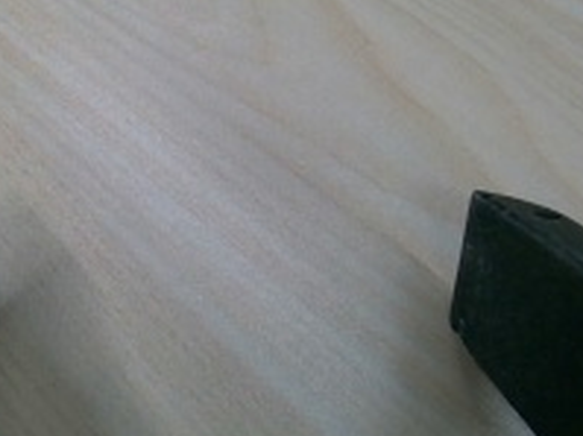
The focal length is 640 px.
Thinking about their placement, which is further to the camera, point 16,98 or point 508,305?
point 16,98

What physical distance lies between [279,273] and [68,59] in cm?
6.1

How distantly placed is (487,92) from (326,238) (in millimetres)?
49

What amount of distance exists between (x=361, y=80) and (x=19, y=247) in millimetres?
75

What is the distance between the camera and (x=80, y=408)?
0.10m

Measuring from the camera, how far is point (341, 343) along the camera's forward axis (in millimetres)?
109

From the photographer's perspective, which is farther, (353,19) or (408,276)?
(353,19)

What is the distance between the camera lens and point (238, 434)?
10.0 centimetres

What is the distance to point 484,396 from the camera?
0.360ft

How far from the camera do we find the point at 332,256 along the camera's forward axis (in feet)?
0.38

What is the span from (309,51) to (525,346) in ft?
0.25

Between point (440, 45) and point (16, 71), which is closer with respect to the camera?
point (16, 71)

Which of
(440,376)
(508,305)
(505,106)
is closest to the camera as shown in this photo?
(508,305)

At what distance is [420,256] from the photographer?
0.389 feet

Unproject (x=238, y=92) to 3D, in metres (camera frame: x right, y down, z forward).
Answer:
(-0.011, -0.025, 0.128)

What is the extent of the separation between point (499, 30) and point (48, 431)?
0.12 meters

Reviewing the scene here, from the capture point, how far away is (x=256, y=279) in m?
0.11

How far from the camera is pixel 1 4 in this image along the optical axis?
0.418 feet

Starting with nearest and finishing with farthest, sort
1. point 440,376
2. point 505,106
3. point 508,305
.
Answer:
1. point 508,305
2. point 440,376
3. point 505,106

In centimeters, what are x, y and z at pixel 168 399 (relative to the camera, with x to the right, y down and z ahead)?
(-1.9, 2.8, 10.0)

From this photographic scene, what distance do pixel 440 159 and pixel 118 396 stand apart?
7.4 centimetres

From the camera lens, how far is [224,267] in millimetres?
111

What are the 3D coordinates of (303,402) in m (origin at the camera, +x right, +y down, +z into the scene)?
(0.001, 0.029, 0.104)
